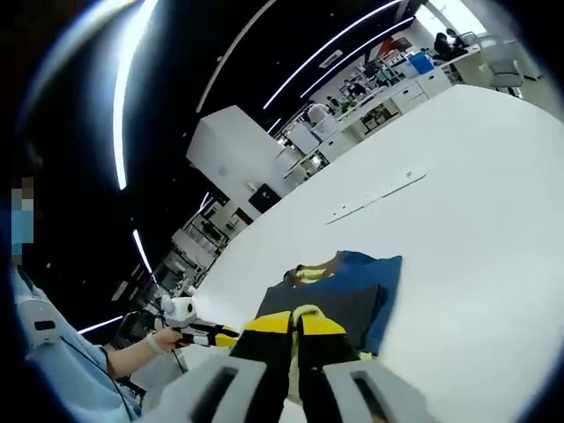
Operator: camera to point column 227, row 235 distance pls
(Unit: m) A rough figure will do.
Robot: 5.53 m
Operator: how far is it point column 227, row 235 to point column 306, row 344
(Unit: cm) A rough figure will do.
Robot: 581 cm
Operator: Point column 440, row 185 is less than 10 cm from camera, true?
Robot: No
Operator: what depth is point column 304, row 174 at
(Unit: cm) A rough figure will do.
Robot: 293 cm
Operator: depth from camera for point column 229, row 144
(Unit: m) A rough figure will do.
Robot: 2.57 m
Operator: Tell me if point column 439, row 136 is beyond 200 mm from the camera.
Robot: Yes
